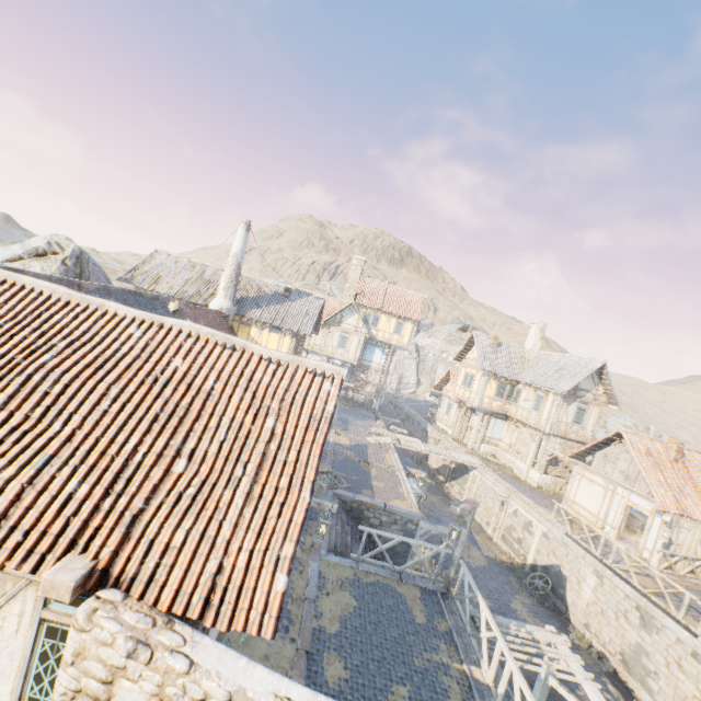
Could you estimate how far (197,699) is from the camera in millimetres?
3631

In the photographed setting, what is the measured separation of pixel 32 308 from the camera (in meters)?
6.59

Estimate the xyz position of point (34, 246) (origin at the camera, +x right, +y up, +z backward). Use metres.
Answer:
(-17.41, 5.70, -19.31)

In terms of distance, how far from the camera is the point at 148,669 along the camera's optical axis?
12.1ft

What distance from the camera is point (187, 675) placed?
366 cm

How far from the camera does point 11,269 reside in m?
7.82

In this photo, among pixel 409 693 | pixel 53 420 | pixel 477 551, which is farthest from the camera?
pixel 477 551

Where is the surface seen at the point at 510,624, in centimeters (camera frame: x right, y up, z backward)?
(480, -821, -1049)

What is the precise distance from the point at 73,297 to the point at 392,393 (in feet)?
144

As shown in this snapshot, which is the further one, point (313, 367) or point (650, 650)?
point (650, 650)

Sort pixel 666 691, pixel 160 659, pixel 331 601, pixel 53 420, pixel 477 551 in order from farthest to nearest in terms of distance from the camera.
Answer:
pixel 477 551 > pixel 666 691 > pixel 331 601 > pixel 53 420 > pixel 160 659

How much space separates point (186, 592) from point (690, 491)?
2419 cm

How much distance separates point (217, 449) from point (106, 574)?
6.38 ft

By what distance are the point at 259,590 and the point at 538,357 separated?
30.8 metres

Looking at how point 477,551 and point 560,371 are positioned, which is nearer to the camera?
point 477,551

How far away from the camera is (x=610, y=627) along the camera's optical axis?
48.8ft

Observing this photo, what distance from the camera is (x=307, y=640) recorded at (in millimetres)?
7723

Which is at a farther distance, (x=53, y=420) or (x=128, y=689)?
(x=53, y=420)

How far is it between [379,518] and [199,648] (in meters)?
12.6

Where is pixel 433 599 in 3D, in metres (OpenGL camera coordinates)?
(2.43, -7.31, -10.29)

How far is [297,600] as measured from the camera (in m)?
8.80

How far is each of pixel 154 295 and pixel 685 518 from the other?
26166mm

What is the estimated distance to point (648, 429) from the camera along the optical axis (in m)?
45.8
